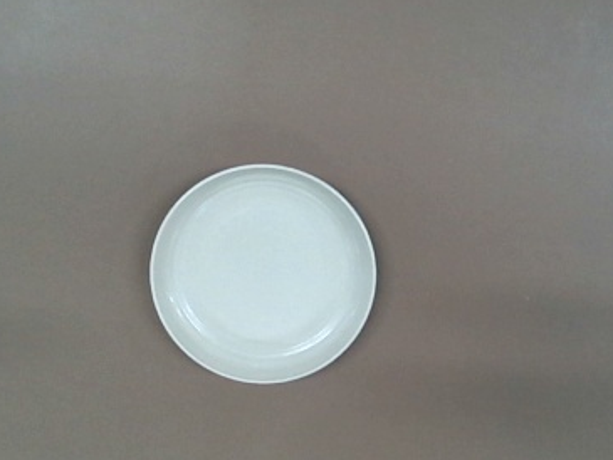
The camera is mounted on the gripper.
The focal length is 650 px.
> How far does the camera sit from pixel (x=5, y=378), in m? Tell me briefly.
Roughly 0.616 m from the viewpoint.
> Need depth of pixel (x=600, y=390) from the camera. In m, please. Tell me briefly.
I'd estimate 0.611 m.
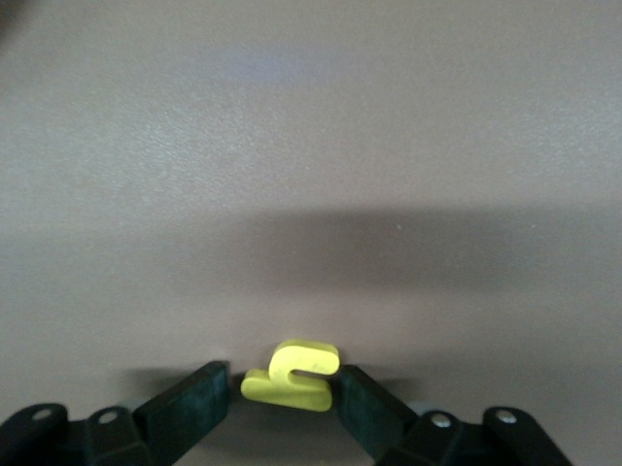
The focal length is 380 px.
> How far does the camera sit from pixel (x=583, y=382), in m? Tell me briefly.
Roughly 0.140 m from the viewpoint.
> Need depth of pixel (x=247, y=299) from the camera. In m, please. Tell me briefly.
I'd estimate 0.140 m.
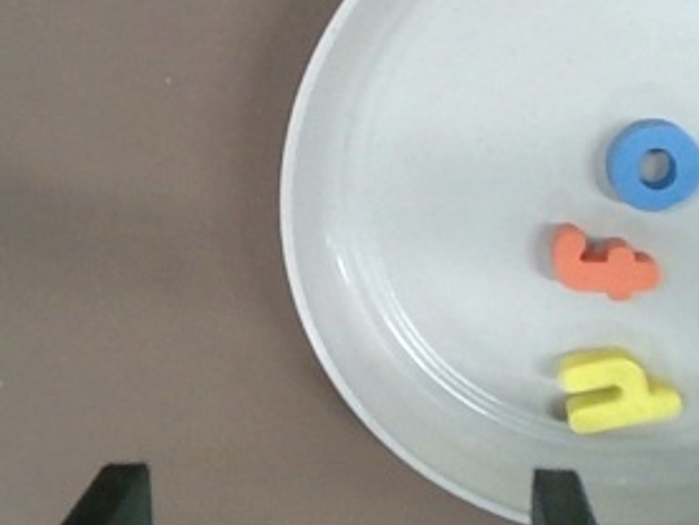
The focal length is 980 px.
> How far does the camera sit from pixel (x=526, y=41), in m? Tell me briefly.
Roughly 0.257 m from the viewpoint.
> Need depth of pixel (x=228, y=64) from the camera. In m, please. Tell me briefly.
I'd estimate 0.274 m.
